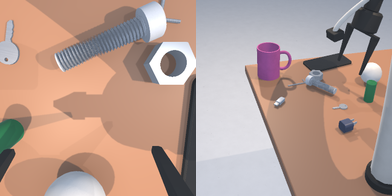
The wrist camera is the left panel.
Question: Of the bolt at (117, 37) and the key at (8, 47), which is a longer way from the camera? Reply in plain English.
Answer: When the bolt at (117, 37) and the key at (8, 47) are compared by camera distance, the farther is the key.

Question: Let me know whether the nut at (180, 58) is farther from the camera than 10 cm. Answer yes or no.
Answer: Yes.

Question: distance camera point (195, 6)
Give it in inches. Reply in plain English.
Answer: Measured from the camera, point (195, 6) is 5.9 in away.

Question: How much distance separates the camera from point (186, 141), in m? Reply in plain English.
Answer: From the lens, point (186, 141) is about 0.170 m away.

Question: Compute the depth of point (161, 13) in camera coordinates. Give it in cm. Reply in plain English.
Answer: Point (161, 13) lies at roughly 12.3 cm from the camera.

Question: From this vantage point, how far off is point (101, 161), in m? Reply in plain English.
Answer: Point (101, 161) lies at roughly 0.181 m from the camera.

